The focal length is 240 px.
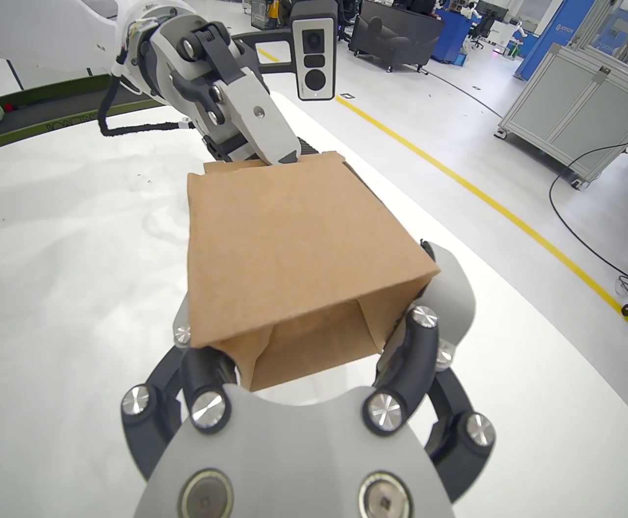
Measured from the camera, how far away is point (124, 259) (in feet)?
0.86

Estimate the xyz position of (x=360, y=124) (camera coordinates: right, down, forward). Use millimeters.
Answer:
(491, -1093, 1977)

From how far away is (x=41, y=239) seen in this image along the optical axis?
0.27 meters

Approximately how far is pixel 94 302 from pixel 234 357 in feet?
0.81

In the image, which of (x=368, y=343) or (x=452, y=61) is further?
(x=452, y=61)

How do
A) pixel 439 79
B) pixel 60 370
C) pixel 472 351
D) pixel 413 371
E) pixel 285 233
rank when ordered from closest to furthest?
pixel 413 371 < pixel 285 233 < pixel 60 370 < pixel 472 351 < pixel 439 79

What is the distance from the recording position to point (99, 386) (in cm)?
19.2

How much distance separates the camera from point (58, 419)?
174 mm

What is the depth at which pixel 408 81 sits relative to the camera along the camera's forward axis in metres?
2.95

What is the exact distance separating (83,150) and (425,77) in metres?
4.27

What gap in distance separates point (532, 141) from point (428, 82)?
5.512 ft

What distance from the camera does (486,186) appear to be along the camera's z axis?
1640 millimetres

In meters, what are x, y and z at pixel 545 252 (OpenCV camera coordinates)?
(1.465, 0.003, 1.301)

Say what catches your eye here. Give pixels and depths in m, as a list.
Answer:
- carton [295,245]: 0.083 m

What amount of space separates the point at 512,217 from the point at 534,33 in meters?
5.71

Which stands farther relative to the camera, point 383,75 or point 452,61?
point 452,61

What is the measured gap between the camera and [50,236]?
269mm

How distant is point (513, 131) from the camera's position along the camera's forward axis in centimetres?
213.7
